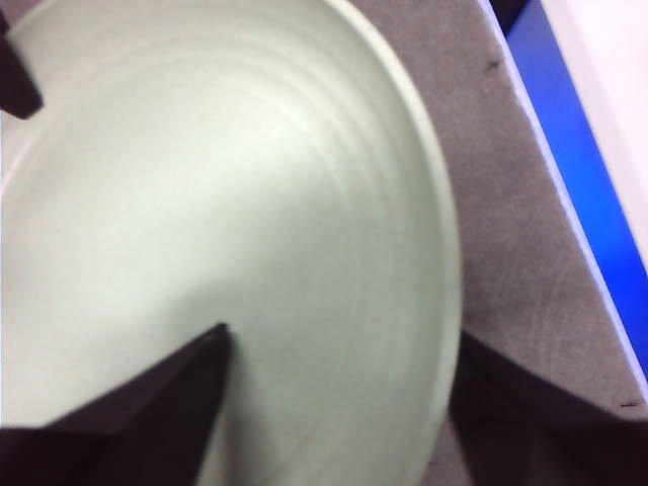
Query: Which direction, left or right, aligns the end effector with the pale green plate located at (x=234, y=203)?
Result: left
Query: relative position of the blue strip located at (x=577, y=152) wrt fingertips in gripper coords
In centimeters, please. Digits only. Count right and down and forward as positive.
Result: [+14.8, -2.6, +16.4]
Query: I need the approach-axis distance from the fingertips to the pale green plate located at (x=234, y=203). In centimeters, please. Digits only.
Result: 1.7
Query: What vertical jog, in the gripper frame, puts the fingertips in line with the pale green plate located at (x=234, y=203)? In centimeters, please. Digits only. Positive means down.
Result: -3.5
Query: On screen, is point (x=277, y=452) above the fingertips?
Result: no
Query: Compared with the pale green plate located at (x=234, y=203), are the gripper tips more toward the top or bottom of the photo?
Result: bottom
